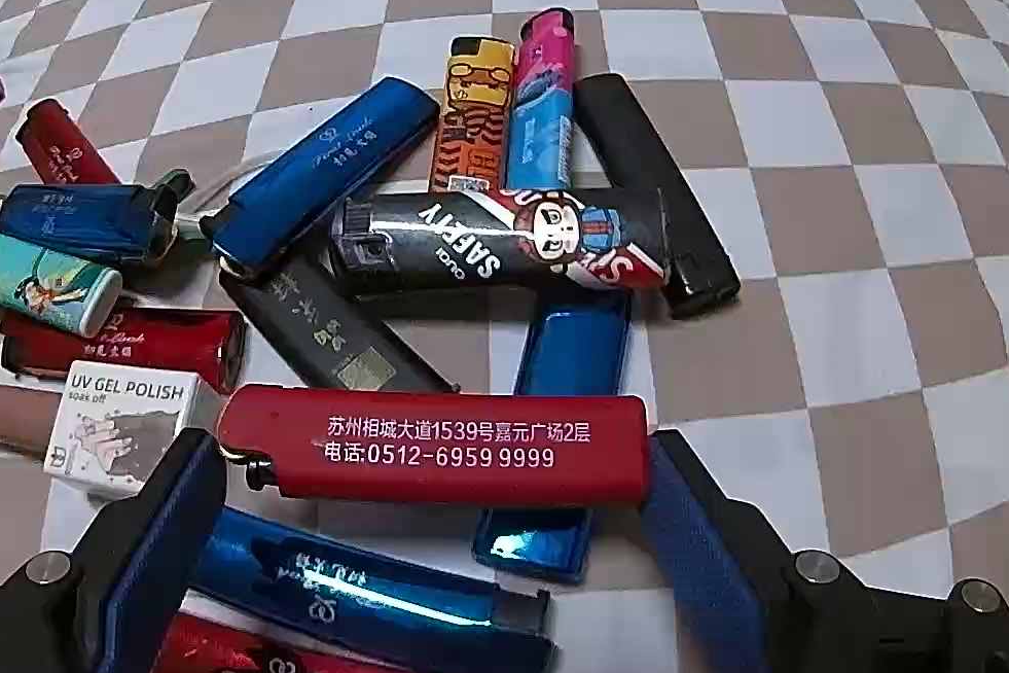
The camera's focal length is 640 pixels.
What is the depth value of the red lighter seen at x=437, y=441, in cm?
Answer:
10.8cm or so.
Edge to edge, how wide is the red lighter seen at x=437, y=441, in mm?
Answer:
My estimate is 20mm.
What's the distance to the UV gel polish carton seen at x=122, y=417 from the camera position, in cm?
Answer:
The UV gel polish carton seen at x=122, y=417 sits about 13.4cm away.
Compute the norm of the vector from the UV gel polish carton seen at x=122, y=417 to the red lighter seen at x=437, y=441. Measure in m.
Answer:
0.078m or so.
